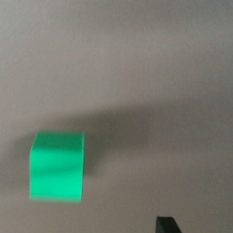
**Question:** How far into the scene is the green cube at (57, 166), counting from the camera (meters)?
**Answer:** 0.213m

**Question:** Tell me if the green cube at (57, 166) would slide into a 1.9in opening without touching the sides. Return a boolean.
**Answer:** True

